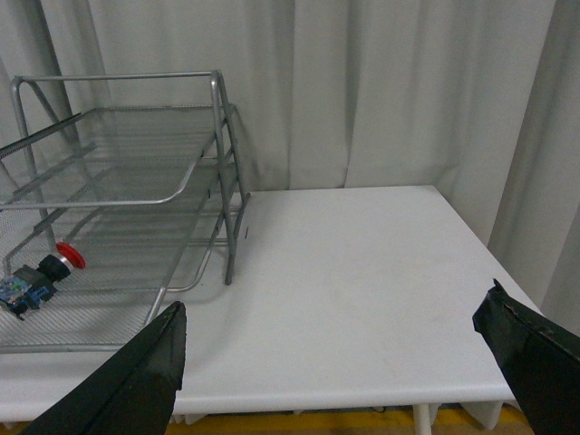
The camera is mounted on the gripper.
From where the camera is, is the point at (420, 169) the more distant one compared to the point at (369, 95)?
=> Yes.
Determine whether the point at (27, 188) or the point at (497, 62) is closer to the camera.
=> point at (27, 188)
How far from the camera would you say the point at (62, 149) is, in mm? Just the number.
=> 648
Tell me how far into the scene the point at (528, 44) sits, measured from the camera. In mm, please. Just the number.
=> 567
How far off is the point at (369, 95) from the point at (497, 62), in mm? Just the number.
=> 217
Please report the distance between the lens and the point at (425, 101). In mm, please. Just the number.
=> 656
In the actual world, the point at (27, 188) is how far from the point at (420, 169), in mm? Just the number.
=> 674
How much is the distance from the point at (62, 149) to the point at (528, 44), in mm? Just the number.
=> 810
